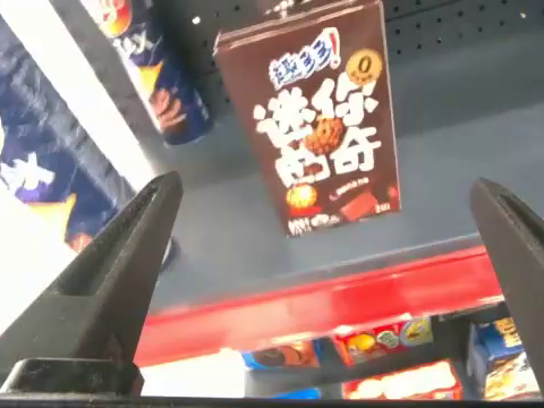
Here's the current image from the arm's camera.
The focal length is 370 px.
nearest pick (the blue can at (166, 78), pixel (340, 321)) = pixel (340, 321)
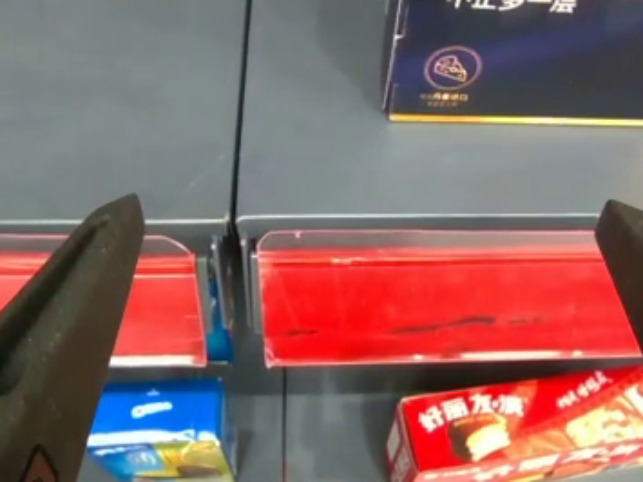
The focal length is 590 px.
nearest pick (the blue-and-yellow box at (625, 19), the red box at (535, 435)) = the blue-and-yellow box
